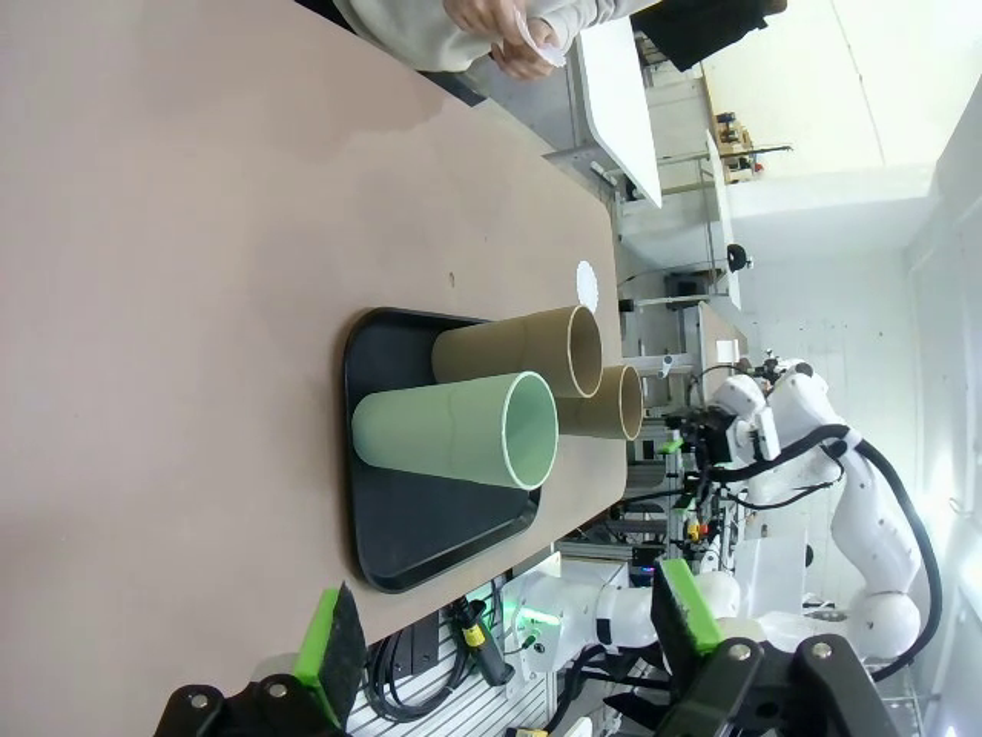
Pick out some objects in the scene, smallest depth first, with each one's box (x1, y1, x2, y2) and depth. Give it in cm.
1. green cup: [351, 372, 559, 490], 37.0 cm
2. brown cup: [431, 306, 601, 398], 47.6 cm
3. black tray: [344, 309, 540, 593], 52.0 cm
4. brown cup: [555, 365, 643, 441], 58.3 cm
5. white table: [546, 18, 661, 207], 124.1 cm
6. white table: [706, 129, 741, 309], 337.8 cm

